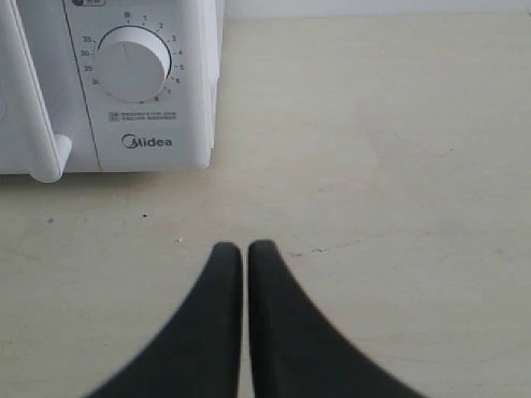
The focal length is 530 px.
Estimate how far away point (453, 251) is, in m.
0.351
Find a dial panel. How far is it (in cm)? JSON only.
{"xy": [158, 125], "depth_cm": 36.5}
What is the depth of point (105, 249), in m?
0.355
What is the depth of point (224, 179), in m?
0.414
